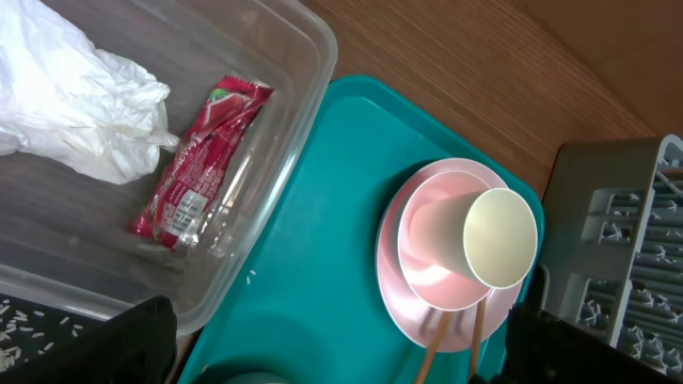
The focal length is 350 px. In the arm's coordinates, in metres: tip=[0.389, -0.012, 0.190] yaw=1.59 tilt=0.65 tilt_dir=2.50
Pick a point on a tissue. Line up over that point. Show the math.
Tissue: at (75, 107)
Spot straight below the gripper: (237, 244)
Offset right in the image ≈ -0.098 m
Offset up in the image ≈ 0.087 m
Image right, in the arm's axes = (cos(yaw), sin(yaw)) = (cos(1.59), sin(1.59)) = (-0.019, 1.000)
Image up, in the arm's axes = (-sin(yaw), cos(yaw)) = (-1.000, -0.019)
Move = offset right · image right + offset up · image up = -0.098 · (-0.019, 1.000) + 0.087 · (-1.000, -0.019) = (-0.085, -0.100) m
Goal = tip + move = (0.389, -0.012) + (-0.085, -0.100) = (0.304, -0.112) m
Distance to move = √((-0.085)² + (-0.100)²) = 0.131 m
Lined up already (within 0.02 m)? 0.131 ≥ 0.02, so no
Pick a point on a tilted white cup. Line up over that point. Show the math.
Tilted white cup: at (499, 237)
Spot straight below the gripper: (237, 244)
Offset right in the image ≈ 0.178 m
Offset up in the image ≈ 0.008 m
Image right, in the arm's axes = (cos(yaw), sin(yaw)) = (cos(1.59), sin(1.59)) = (-0.019, 1.000)
Image up, in the arm's axes = (-sin(yaw), cos(yaw)) = (-1.000, -0.019)
Move = offset right · image right + offset up · image up = 0.178 · (-0.019, 1.000) + 0.008 · (-1.000, -0.019) = (-0.011, 0.178) m
Goal = tip + move = (0.389, -0.012) + (-0.011, 0.178) = (0.378, 0.166) m
Distance to move = √((-0.011)² + 0.178²) = 0.178 m
Lined up already (within 0.02 m)? 0.178 ≥ 0.02, so no
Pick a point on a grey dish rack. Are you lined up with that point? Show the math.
Grey dish rack: at (630, 245)
Spot straight below the gripper: (237, 244)
Offset right in the image ≈ 0.346 m
Offset up in the image ≈ -0.006 m
Image right, in the arm's axes = (cos(yaw), sin(yaw)) = (cos(1.59), sin(1.59)) = (-0.019, 1.000)
Image up, in the arm's axes = (-sin(yaw), cos(yaw)) = (-1.000, -0.019)
Move = offset right · image right + offset up · image up = 0.346 · (-0.019, 1.000) + (-0.006) · (-1.000, -0.019) = (-0.001, 0.346) m
Goal = tip + move = (0.389, -0.012) + (-0.001, 0.346) = (0.388, 0.334) m
Distance to move = √((-0.001)² + 0.346²) = 0.346 m
Lined up (within 0.02 m)? 0.346 ≥ 0.02, so no
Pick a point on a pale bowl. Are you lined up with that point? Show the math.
Pale bowl: at (435, 285)
Spot straight below the gripper: (237, 244)
Offset right in the image ≈ 0.181 m
Offset up in the image ≈ -0.044 m
Image right, in the arm's axes = (cos(yaw), sin(yaw)) = (cos(1.59), sin(1.59)) = (-0.019, 1.000)
Image up, in the arm's axes = (-sin(yaw), cos(yaw)) = (-1.000, -0.019)
Move = offset right · image right + offset up · image up = 0.181 · (-0.019, 1.000) + (-0.044) · (-1.000, -0.019) = (0.041, 0.182) m
Goal = tip + move = (0.389, -0.012) + (0.041, 0.182) = (0.430, 0.170) m
Distance to move = √(0.041² + 0.182²) = 0.187 m
Lined up (within 0.02 m)? 0.187 ≥ 0.02, so no
